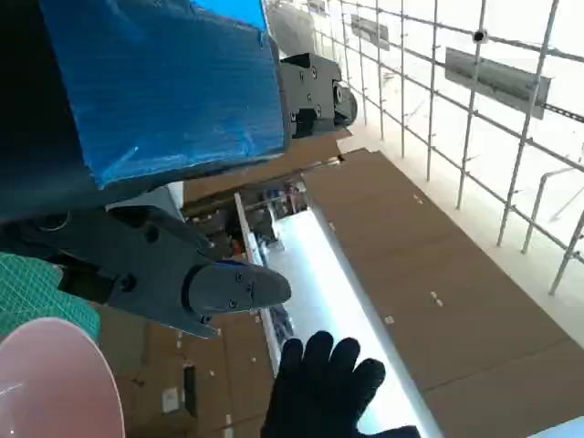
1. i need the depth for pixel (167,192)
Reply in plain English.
It's roughly 98 centimetres from the lens.
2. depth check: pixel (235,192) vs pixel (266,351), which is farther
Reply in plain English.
Farther: pixel (235,192)
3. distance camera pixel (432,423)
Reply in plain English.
Approximately 181 centimetres.
